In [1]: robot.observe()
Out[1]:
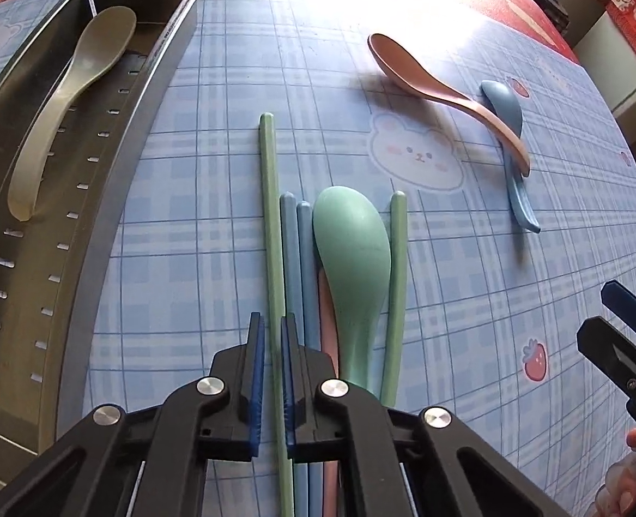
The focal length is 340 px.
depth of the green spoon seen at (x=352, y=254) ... 14 cm
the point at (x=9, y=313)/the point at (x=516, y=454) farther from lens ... The point at (x=516, y=454)
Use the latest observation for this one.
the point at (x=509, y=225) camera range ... 20 cm
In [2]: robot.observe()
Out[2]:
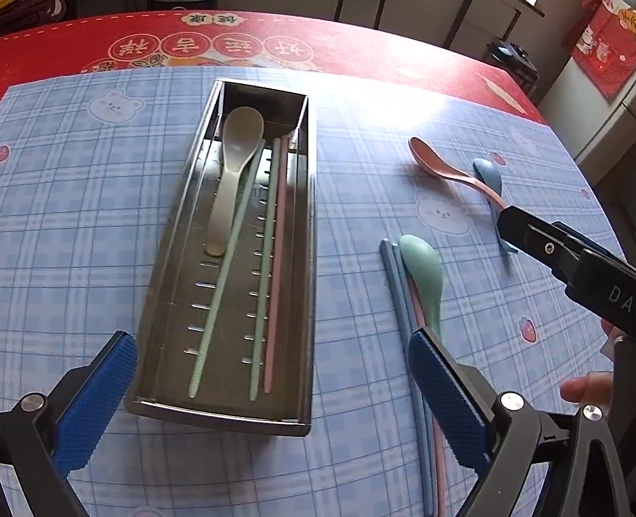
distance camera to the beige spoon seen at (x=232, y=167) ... 26 cm
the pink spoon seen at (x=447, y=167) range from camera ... 35 cm
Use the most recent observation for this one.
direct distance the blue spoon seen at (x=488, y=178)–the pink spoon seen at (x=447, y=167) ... 6 cm
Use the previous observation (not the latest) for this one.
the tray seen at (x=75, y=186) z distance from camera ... 13 cm
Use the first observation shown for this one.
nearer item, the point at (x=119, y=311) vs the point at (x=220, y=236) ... The point at (x=119, y=311)
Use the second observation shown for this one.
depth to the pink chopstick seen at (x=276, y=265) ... 24 cm
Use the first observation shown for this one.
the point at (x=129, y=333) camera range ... 12 cm
